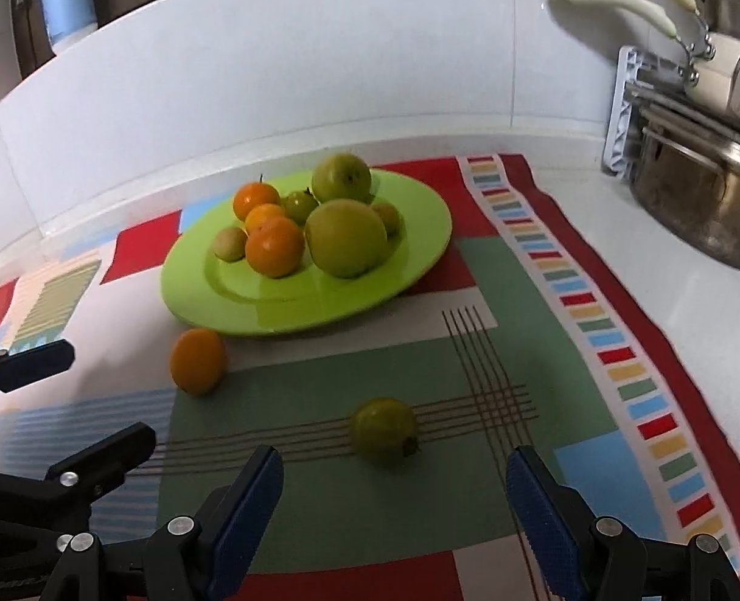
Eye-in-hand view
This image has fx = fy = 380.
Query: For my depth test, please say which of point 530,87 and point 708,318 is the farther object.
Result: Farther: point 530,87
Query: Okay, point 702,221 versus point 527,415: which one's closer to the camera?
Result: Point 527,415 is nearer the lens.
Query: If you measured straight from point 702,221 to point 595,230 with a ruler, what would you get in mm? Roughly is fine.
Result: Just about 115 mm.
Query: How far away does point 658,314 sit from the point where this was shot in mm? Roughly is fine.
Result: Depth: 198 mm.
